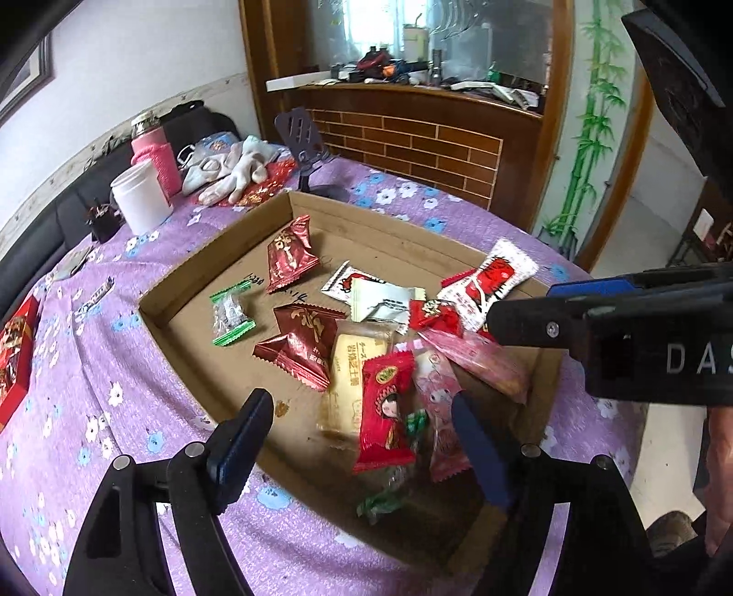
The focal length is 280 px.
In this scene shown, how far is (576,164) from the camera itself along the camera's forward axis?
1.974ft

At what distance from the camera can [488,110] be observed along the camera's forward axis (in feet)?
1.892

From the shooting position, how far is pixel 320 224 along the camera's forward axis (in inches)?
11.71

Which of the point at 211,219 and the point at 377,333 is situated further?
the point at 211,219

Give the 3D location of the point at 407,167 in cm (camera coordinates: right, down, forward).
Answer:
(16.0, -52.0, 88.2)

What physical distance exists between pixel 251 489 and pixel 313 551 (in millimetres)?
55

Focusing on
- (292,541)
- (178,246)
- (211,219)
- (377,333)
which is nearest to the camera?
(292,541)

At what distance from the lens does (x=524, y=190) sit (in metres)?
0.699

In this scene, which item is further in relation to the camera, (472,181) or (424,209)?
(472,181)

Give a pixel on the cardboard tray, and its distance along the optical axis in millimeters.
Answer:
[219, 257], 255 millimeters

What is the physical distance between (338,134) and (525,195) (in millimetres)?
744

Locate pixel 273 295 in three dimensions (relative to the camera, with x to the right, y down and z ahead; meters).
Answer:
(-0.078, -0.018, 0.238)

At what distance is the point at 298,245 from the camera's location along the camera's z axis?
23.7 centimetres

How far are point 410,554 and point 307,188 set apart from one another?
39.3cm

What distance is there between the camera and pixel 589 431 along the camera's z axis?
142 millimetres

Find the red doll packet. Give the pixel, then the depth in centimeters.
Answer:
[385,413], 14.0 centimeters

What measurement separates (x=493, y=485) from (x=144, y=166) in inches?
20.14

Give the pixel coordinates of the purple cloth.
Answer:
(91, 367)

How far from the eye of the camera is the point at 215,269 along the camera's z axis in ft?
0.838

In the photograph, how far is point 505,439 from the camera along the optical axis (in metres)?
0.074

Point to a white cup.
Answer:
(139, 202)
